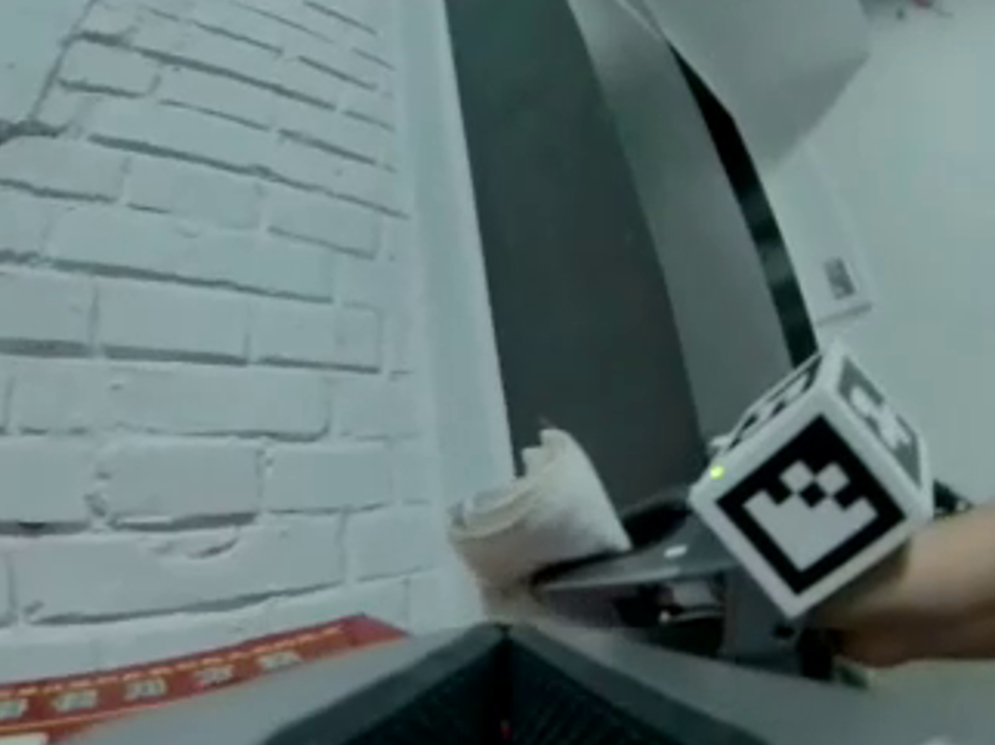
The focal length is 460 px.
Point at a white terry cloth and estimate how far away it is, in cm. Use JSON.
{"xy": [548, 517], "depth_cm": 22.6}
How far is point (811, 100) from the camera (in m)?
2.242
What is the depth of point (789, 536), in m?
0.138
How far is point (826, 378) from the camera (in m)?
0.136
